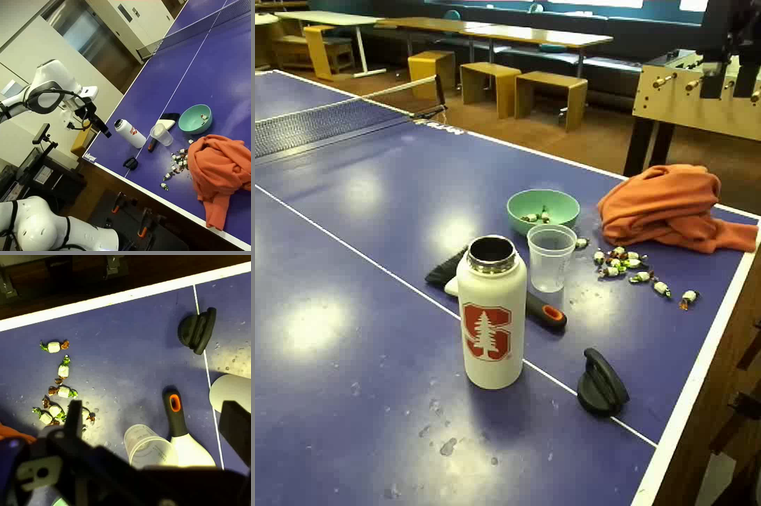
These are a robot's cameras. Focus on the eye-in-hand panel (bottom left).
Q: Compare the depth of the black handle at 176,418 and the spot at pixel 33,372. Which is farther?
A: black handle at 176,418
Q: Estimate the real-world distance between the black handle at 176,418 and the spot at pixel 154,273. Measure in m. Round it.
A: 0.98
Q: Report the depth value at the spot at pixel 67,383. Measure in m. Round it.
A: 0.52
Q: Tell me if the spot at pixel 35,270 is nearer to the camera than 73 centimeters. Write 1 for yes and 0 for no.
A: 0
